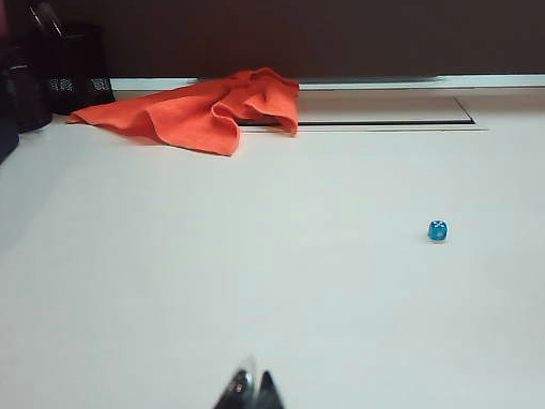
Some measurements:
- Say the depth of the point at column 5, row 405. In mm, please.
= 271
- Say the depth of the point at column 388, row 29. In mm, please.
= 637
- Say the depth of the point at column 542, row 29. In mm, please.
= 624
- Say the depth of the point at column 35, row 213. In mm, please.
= 440
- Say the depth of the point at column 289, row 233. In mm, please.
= 395
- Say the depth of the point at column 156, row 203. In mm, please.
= 444
